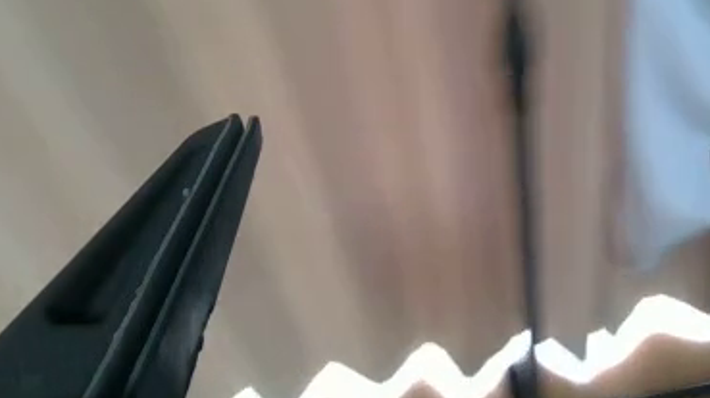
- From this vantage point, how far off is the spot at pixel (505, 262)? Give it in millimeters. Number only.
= 1022
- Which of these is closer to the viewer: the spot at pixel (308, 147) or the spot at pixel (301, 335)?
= spot at pixel (308, 147)
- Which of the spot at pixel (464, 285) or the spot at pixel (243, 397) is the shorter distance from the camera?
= spot at pixel (464, 285)
